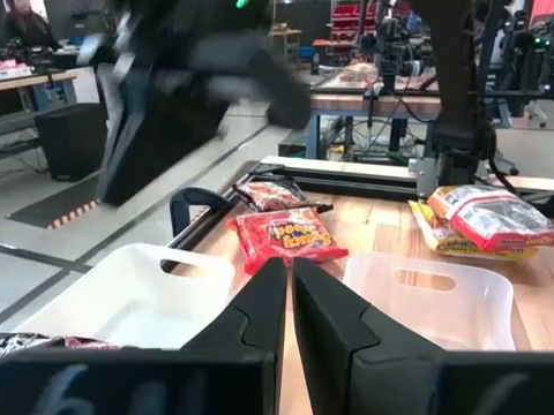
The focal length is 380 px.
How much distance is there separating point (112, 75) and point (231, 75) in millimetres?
92

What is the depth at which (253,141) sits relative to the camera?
13.627ft

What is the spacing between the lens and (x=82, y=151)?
317.0 centimetres

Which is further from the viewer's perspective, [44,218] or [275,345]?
[44,218]

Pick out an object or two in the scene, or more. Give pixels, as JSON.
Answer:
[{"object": "dark maroon packet", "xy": [23, 345]}]

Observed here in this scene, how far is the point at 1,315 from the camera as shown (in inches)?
64.83

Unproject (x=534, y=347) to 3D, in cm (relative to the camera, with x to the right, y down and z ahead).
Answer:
(24.8, 13.5, 36.9)

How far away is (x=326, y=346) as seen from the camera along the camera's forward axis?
72 millimetres

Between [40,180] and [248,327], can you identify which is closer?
[248,327]

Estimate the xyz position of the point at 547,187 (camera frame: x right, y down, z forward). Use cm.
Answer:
(50.4, -3.7, 71.8)

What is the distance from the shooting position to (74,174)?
10.255ft

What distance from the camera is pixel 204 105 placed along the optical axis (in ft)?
0.653

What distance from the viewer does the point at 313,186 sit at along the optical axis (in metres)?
0.719

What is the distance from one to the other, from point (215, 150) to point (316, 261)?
3534 mm

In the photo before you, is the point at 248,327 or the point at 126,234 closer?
the point at 248,327

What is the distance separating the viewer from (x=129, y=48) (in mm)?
206

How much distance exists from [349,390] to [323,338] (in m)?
0.013

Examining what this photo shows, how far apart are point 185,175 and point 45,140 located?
118.9 centimetres
